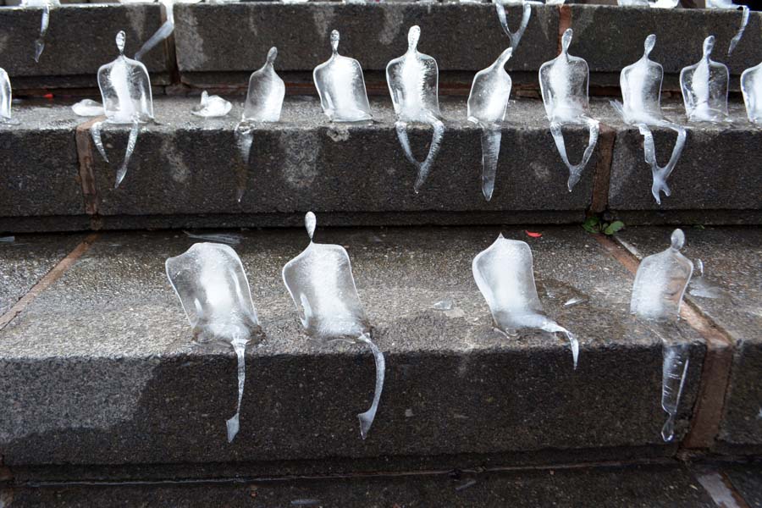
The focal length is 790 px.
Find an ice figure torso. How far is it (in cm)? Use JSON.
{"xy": [341, 86], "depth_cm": 113.0}
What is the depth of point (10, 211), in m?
1.072
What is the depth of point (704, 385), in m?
0.873
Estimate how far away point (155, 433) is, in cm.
84.9
